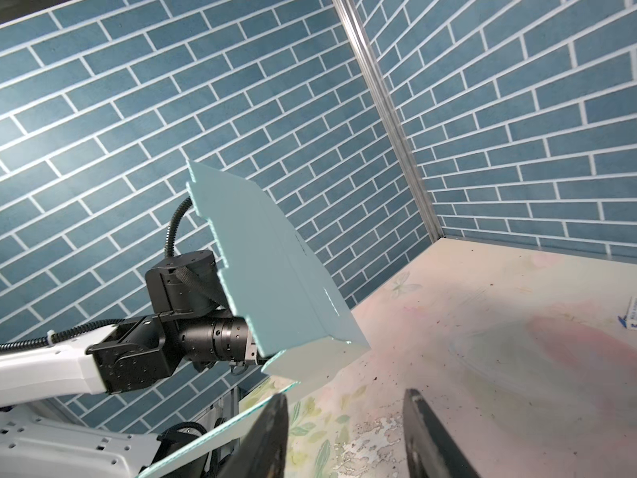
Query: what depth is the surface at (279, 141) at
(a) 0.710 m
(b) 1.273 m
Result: (a) 0.710 m
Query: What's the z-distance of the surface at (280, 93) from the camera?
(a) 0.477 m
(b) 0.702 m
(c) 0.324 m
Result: (b) 0.702 m
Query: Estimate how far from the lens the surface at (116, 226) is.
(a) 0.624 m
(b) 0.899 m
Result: (a) 0.624 m
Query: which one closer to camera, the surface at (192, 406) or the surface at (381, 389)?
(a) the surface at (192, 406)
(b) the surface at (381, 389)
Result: (b) the surface at (381, 389)
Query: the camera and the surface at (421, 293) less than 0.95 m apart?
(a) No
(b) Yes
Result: (b) Yes
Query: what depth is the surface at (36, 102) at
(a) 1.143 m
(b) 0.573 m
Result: (b) 0.573 m
